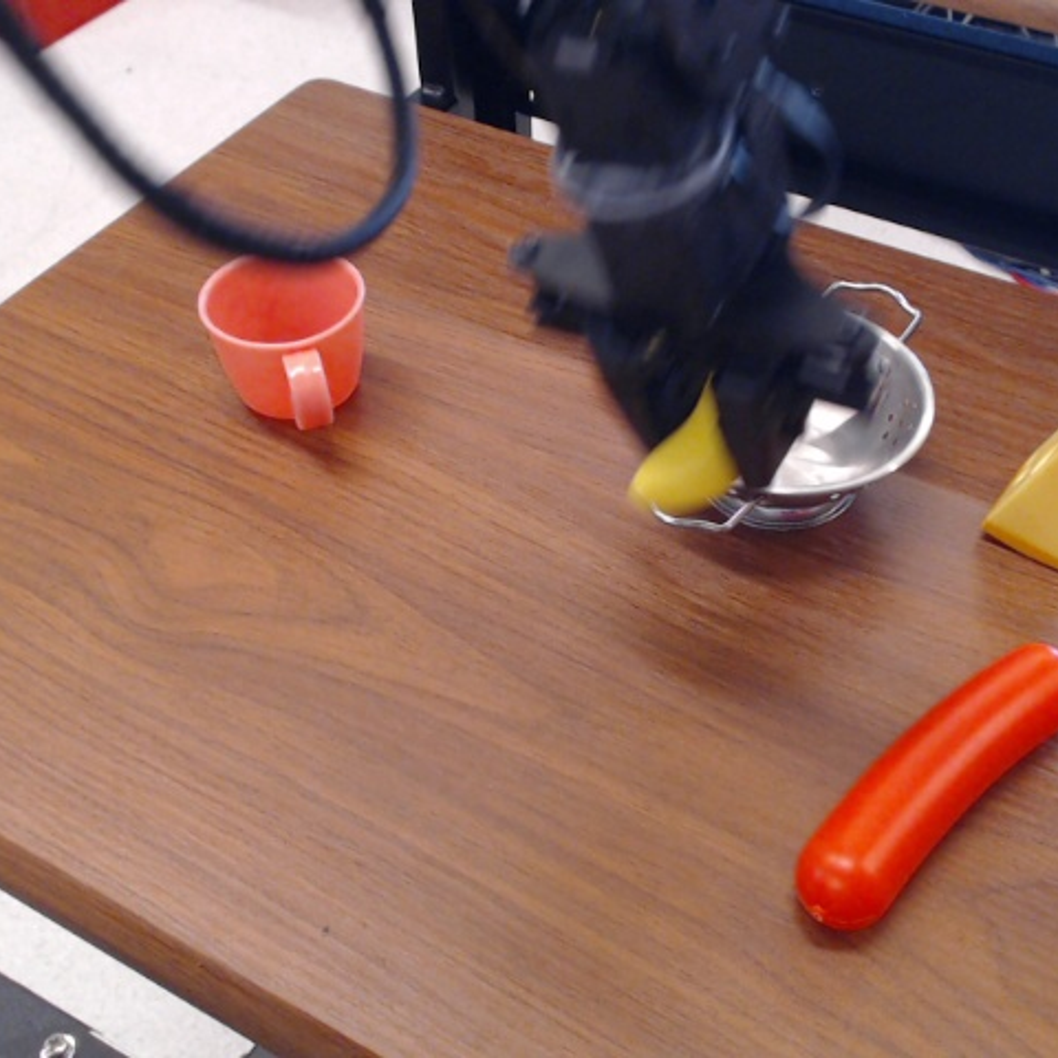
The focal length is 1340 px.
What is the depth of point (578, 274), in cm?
34.3
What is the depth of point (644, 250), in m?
0.305
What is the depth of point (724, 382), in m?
0.335
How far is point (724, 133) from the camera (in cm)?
29.2
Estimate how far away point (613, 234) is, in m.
0.306
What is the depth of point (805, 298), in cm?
32.0
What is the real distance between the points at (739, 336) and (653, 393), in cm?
5.1
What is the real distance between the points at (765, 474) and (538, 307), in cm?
7.7
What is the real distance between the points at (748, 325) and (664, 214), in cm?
4.6
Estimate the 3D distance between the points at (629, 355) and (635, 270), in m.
0.038
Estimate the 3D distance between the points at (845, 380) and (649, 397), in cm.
6.4
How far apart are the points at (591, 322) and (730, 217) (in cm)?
5.7
